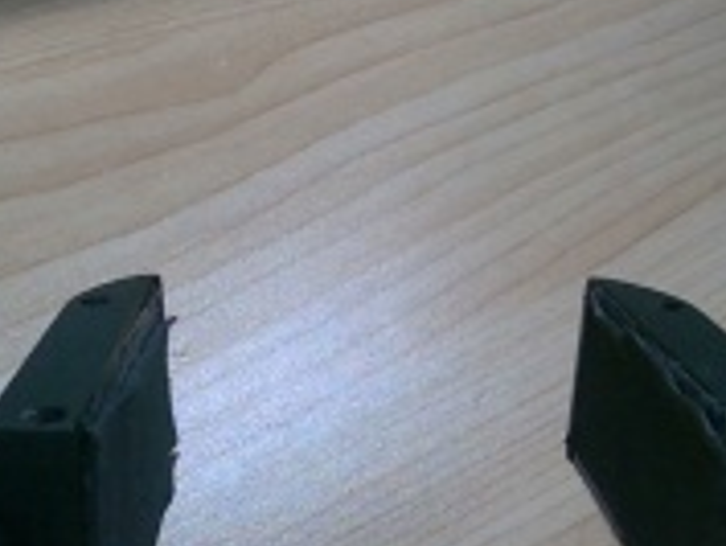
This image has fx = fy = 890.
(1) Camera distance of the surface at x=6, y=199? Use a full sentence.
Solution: The distance from the camera to the surface at x=6, y=199 is 15.6cm.
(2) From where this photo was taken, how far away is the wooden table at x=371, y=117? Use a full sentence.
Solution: Seen from the camera, the wooden table at x=371, y=117 lies at a depth of 19.5cm.
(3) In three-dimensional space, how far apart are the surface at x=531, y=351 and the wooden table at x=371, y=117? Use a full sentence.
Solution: In the real scene, the surface at x=531, y=351 and the wooden table at x=371, y=117 are separated by 6.1cm, point to point.
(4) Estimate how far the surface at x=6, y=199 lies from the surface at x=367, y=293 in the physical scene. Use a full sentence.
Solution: The real-world distance between the surface at x=367, y=293 and the surface at x=6, y=199 is approximately 6.7cm.
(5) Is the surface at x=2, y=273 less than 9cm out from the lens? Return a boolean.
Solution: False
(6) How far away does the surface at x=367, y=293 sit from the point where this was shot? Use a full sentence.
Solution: The surface at x=367, y=293 has a depth from the camera of 16.9cm.
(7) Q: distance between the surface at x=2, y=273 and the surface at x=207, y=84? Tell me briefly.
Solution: Straight-line distance, the surface at x=2, y=273 to the surface at x=207, y=84: 6.1cm.
